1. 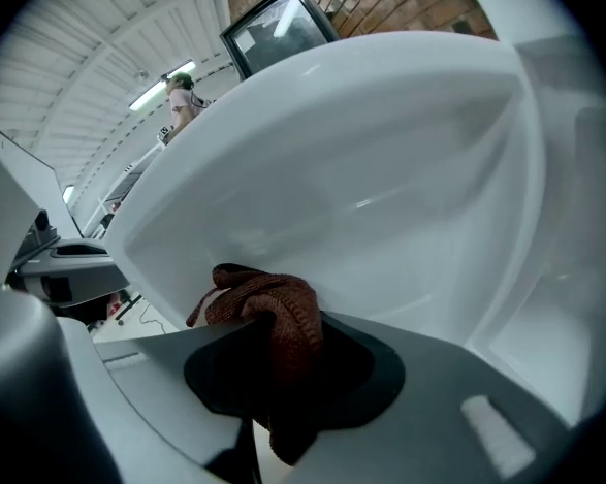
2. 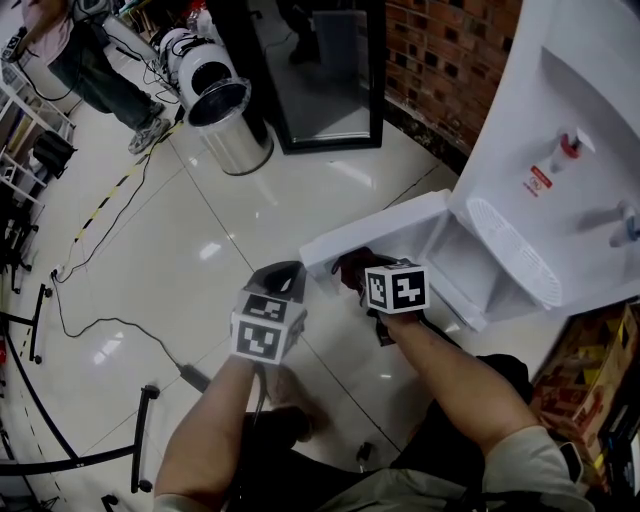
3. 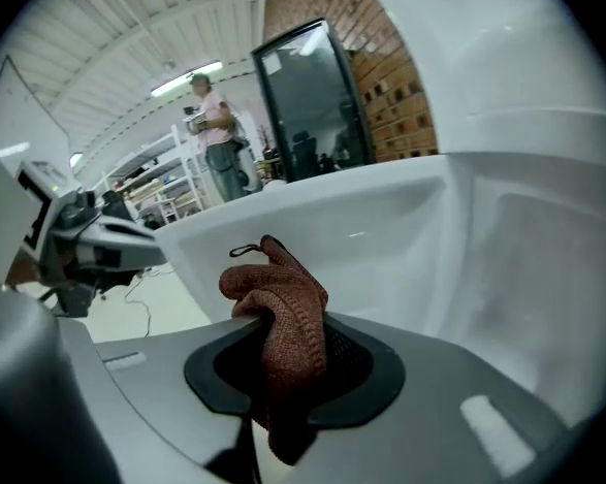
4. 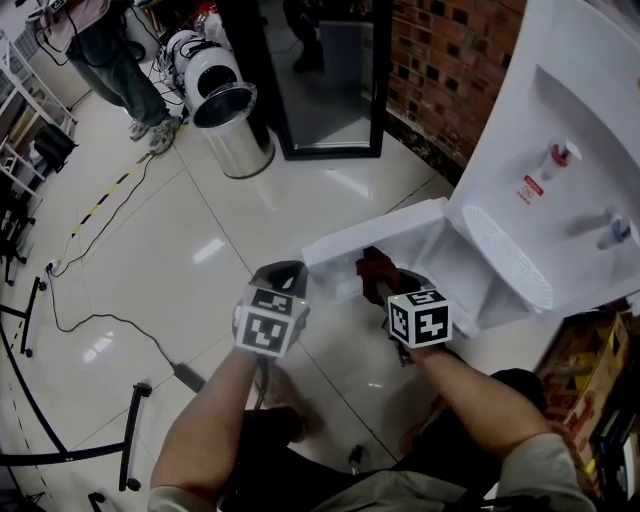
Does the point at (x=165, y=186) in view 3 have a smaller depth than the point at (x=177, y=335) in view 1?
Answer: No.
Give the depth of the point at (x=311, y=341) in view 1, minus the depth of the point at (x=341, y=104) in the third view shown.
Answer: -366 mm.
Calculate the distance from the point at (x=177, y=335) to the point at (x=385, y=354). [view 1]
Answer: Approximately 88 mm.
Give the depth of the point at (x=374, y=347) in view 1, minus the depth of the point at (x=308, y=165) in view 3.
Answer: -552 mm.
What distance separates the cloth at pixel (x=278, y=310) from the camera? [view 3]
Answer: Approximately 87 mm.
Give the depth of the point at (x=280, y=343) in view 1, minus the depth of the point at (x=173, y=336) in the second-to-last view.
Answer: 28 mm.
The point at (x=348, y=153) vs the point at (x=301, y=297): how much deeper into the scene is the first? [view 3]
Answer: Approximately 433 mm.
